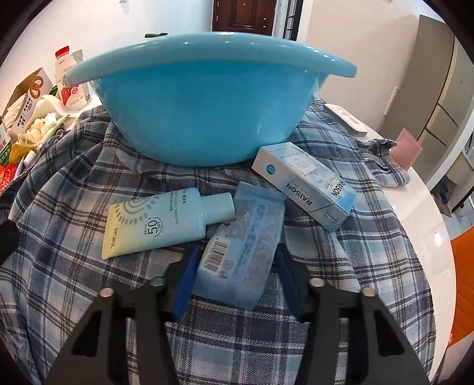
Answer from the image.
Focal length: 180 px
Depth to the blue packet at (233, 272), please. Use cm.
10.0 centimeters.
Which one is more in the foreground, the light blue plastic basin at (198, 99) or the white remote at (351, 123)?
The light blue plastic basin.
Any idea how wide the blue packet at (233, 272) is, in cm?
4.0 centimeters.
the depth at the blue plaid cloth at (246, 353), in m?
0.086 meters.
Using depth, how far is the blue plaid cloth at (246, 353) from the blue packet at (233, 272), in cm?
5.9 centimeters.
